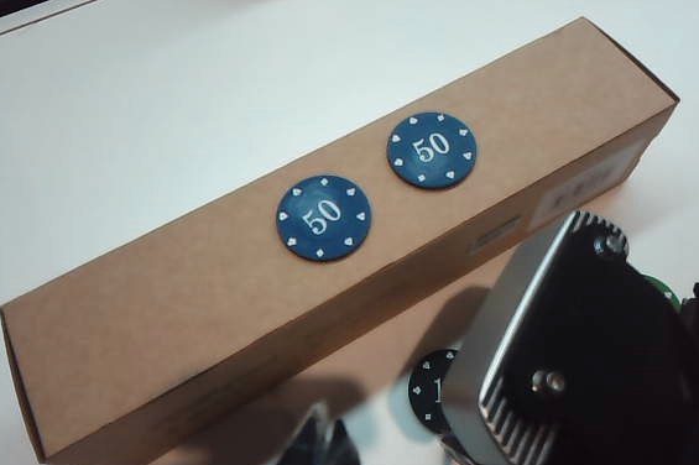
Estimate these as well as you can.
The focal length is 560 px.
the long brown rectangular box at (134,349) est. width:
85 mm
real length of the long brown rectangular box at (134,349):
291 mm
